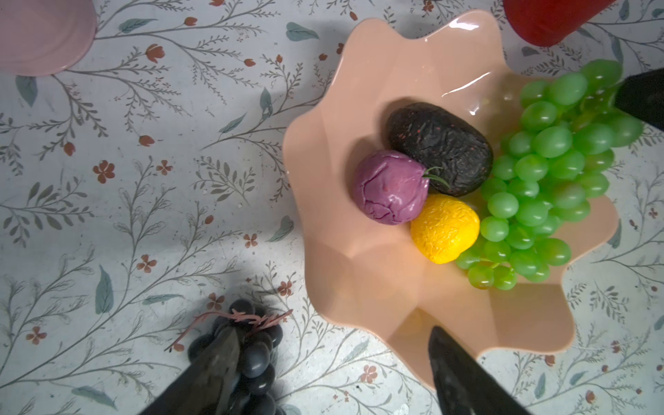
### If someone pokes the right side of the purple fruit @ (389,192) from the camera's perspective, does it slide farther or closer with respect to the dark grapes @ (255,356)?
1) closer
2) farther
1

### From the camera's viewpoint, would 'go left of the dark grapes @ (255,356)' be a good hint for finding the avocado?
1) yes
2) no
2

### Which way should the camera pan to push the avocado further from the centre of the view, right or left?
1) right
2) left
2

